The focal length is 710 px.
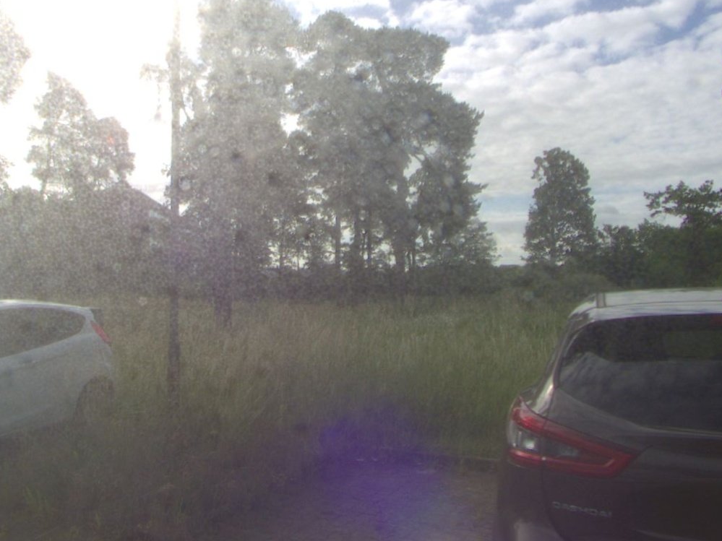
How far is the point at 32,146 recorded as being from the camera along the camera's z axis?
211ft

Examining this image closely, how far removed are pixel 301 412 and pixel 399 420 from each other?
116 centimetres

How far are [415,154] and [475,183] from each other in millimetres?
4532

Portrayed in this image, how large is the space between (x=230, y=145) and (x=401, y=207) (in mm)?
31366

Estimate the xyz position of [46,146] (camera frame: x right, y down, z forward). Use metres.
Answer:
(-30.04, -11.48, 64.57)

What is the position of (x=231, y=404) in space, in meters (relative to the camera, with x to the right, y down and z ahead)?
(-1.11, 1.10, 5.95)

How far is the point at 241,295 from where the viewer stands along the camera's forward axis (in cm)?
4624

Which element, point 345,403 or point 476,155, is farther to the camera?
point 476,155

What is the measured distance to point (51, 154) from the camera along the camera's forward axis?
63637mm

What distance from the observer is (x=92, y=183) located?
6603 cm

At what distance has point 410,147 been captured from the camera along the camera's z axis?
53357 millimetres

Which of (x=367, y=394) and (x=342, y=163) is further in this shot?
(x=342, y=163)

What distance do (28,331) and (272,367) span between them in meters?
2.65

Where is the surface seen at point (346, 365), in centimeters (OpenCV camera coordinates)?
(-18, 102, 795)

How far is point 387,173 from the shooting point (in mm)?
47531

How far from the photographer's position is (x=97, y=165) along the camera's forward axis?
6309 centimetres

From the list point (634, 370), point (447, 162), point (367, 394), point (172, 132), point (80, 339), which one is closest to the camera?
point (634, 370)

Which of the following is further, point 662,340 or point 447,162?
point 447,162

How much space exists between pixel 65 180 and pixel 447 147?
37764 millimetres

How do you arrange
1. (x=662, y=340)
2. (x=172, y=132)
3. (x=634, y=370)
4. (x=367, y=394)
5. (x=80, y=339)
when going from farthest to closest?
(x=367, y=394) > (x=80, y=339) > (x=172, y=132) > (x=634, y=370) > (x=662, y=340)

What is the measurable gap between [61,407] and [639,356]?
5588 millimetres

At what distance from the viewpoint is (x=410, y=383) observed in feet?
26.2

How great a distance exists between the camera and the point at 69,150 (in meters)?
64.8
